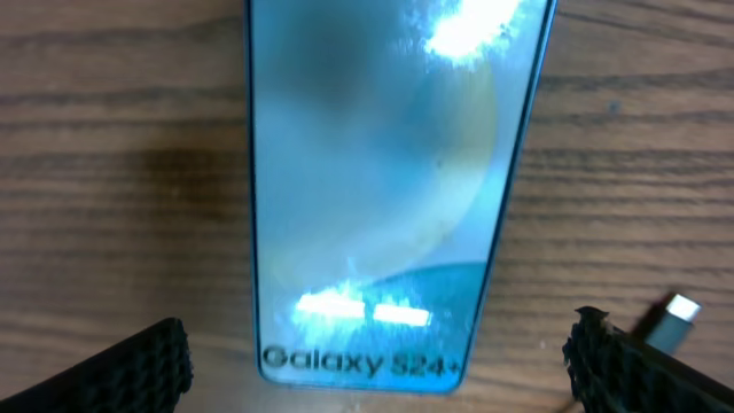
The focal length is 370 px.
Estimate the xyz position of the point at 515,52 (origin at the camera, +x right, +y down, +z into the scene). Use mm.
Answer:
(38, -40, 95)

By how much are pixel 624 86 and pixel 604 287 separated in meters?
0.069

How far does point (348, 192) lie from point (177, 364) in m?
0.061

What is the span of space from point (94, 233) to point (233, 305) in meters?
0.051

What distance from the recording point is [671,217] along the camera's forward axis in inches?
4.80

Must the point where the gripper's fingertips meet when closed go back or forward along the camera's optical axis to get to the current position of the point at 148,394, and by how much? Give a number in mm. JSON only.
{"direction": "back", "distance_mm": 18}

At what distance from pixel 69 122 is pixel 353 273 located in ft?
0.311

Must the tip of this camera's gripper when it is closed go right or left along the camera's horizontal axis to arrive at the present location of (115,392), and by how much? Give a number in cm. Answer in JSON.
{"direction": "left", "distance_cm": 4.4}

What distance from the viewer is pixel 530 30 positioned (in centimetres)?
9.3

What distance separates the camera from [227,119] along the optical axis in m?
0.108

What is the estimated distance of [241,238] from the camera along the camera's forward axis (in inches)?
4.81

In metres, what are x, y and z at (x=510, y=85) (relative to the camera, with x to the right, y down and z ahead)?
(0.038, -0.032, 0.098)

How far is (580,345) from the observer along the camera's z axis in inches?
3.60

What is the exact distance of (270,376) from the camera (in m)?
0.132

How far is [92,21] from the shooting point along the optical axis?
0.321 feet

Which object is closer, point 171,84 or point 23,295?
point 171,84

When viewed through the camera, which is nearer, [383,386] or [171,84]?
[171,84]

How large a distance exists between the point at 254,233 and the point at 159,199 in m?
0.033

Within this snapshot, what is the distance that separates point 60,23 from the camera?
98mm

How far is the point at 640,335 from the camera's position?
0.452 ft

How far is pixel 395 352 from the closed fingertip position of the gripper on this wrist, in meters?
0.039

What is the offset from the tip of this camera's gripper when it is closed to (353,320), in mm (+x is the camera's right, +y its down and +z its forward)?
(-4, 4, 28)

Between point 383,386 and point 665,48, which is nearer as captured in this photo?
point 665,48

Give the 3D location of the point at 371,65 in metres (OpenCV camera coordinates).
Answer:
(0.001, -0.036, 0.095)

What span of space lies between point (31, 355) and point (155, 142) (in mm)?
102
